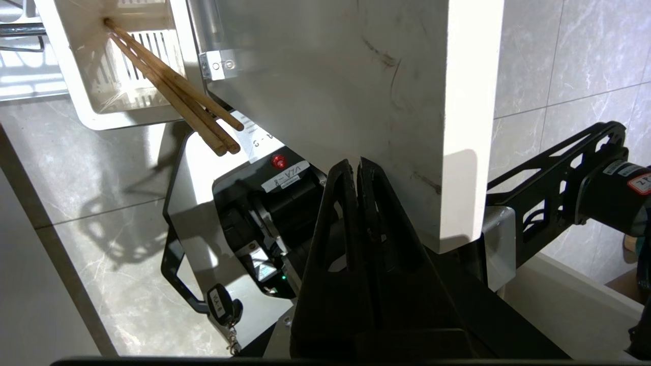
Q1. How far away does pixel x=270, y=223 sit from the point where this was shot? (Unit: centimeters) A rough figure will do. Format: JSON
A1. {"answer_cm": 73}

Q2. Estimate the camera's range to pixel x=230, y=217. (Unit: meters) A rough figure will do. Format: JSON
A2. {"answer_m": 0.68}

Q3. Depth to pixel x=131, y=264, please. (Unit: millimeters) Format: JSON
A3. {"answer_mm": 862}

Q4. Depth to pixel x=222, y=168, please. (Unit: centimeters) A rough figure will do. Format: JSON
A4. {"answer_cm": 64}

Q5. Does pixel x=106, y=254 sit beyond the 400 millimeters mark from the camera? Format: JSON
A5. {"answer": true}

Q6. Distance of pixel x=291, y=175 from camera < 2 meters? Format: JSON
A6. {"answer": true}

